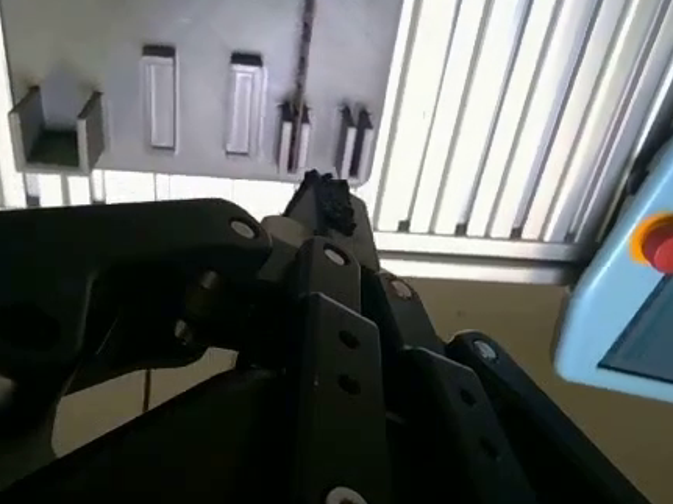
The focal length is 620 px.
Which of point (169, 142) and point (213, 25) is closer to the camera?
point (213, 25)

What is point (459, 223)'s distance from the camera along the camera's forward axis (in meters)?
0.42

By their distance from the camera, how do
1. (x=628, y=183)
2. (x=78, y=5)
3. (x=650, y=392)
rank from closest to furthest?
(x=78, y=5) → (x=628, y=183) → (x=650, y=392)

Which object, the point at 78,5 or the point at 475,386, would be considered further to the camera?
the point at 78,5

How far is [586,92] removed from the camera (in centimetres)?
37.5

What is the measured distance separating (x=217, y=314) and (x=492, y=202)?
334mm

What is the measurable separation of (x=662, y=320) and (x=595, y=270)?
0.07 meters

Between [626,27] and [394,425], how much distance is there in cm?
34.5

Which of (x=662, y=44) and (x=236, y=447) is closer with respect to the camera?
(x=236, y=447)

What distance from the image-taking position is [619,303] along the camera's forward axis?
419 millimetres

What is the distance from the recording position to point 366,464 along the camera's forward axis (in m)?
0.07

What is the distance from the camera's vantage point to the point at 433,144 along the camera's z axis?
1.260ft

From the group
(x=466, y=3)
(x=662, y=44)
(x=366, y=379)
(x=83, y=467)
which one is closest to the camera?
(x=83, y=467)

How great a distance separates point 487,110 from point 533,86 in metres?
0.03

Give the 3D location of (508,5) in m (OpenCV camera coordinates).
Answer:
(0.095, -0.137, 0.343)

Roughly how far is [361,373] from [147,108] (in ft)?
0.94

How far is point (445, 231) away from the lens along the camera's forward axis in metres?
0.42

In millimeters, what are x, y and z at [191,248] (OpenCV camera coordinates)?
(-23, 0, 97)

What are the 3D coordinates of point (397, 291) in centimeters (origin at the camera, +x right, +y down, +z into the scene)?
(1.2, 0.8, 12.5)

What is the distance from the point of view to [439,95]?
1.206 ft

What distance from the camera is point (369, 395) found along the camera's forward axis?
83mm

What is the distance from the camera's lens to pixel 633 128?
39.4cm

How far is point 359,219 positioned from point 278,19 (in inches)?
8.28
